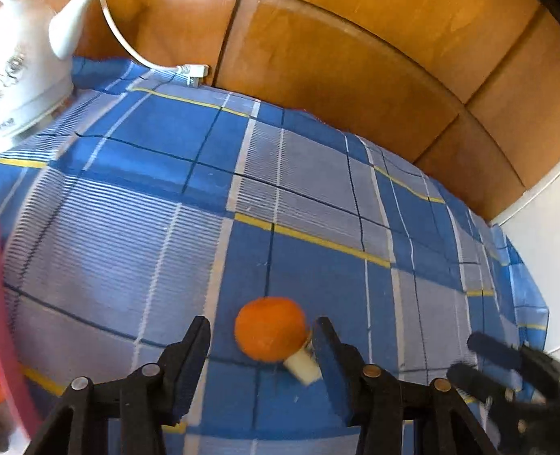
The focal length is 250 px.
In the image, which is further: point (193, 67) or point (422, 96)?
point (422, 96)

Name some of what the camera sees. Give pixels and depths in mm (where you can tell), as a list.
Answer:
- orange fruit (269, 328): 125 mm
- wooden wall (344, 54): 285 mm
- white electric kettle (11, 71)
- blue checked cloth (182, 217): 177 mm

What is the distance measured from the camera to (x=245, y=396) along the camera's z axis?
0.126m

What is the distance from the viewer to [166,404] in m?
0.054

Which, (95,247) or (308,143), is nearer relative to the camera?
(95,247)

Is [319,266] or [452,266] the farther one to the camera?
[452,266]

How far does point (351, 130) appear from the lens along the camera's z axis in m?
0.391

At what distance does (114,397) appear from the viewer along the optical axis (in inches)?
2.09

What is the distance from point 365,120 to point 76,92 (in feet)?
1.443

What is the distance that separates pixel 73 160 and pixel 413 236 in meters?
0.382

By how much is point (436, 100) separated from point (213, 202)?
395 mm

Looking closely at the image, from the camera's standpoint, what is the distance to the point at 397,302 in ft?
0.719

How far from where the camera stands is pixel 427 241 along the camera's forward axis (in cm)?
30.1

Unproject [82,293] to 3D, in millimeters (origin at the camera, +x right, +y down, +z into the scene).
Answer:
(-123, 38, 115)

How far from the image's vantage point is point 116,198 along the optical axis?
0.160 metres

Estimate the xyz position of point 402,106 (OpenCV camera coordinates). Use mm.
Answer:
(205, -204, 342)

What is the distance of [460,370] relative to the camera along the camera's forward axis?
0.108 m

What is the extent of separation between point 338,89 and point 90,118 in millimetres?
334
